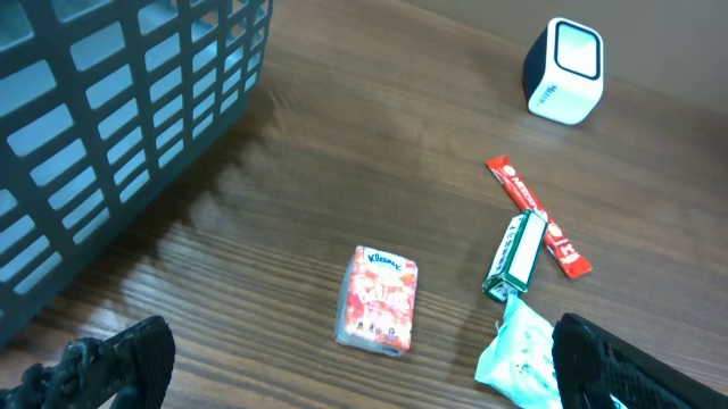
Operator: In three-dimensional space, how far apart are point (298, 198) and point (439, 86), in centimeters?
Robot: about 27.1 centimeters
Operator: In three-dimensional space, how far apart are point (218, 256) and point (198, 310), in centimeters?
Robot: about 4.4 centimeters
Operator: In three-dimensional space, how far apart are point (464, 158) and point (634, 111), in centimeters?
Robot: about 38.6 centimeters
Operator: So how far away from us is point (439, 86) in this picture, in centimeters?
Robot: about 49.5 centimeters
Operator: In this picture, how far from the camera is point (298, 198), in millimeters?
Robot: about 338 millimeters
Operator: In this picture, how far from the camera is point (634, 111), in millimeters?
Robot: about 604 millimeters
